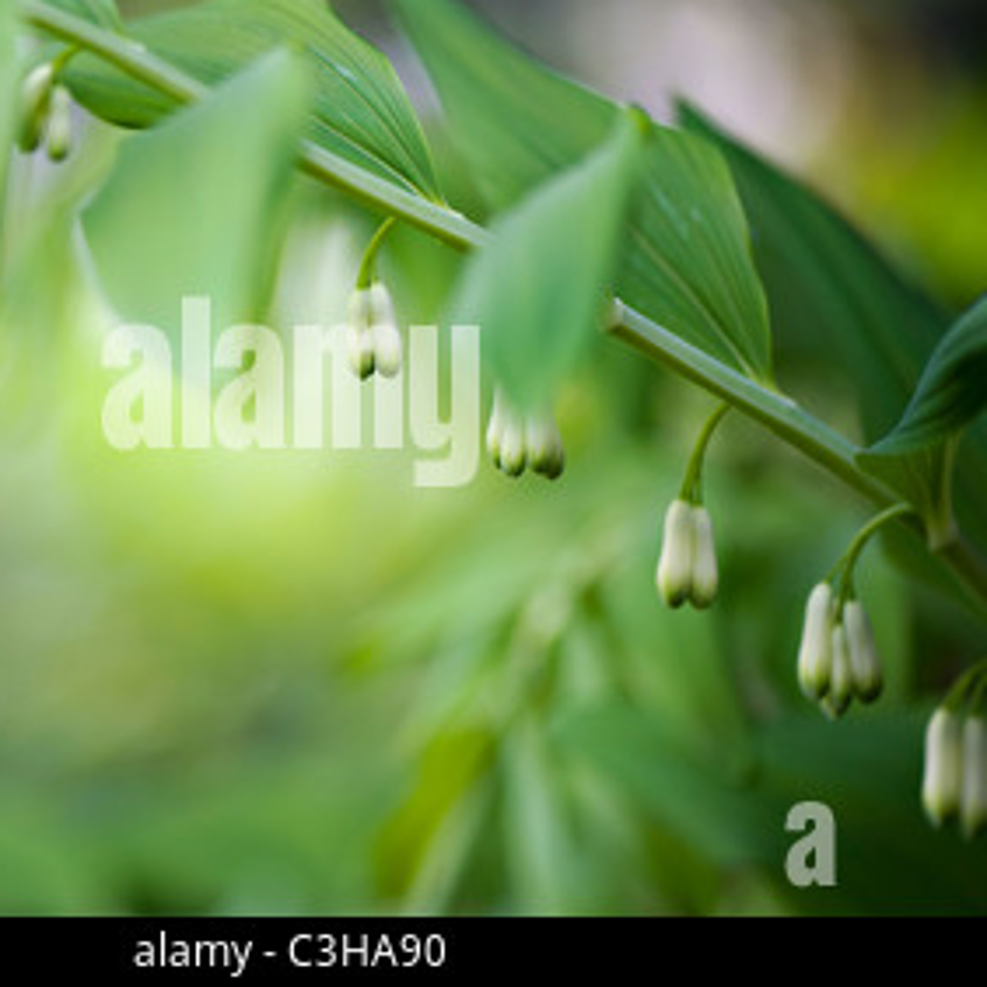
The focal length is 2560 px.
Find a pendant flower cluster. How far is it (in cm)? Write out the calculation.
Location: (691, 533)
Endpoints: (677, 607), (719, 407)
Apparent size = √((719 − 677)² + (607 − 407)²) = 204 px
Physical size ≈ 3.2 cm
Depth = focal length × physical size ÷ apparent size = 2560 × 3.2 ÷ 204 = 40.2 cm
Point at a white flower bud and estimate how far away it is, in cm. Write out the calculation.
Location: (943, 768)
Endpoints: (939, 824), (943, 708)
Apparent size = √((943 − 939)² + (824 − 708)²) = 116 px
Physical size ≈ 2.0 cm
Depth = focal length × physical size ÷ apparent size = 2560 × 2.0 ÷ 116 = 44.1 cm
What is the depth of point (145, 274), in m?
0.31
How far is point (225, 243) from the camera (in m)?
0.31
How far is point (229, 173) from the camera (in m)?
0.32
